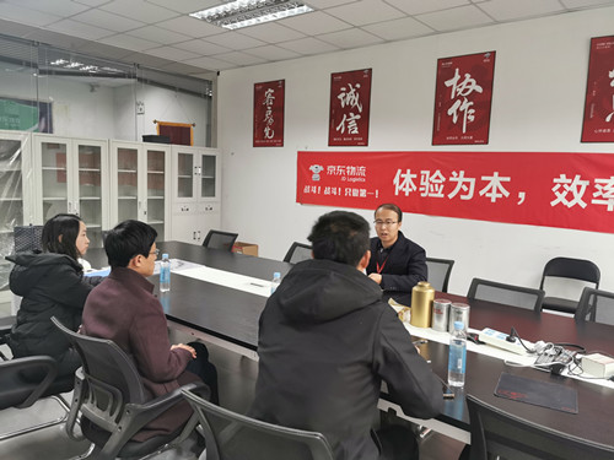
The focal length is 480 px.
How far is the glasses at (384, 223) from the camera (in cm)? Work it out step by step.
Opposite edges: (374, 223), (397, 223)
Real size ~ 15.2 cm
Apparent size = 397 - 374 = 23 px
Depth = focal length * real size / apparent size = 480 * 15.2 / 23 = 317.2 cm
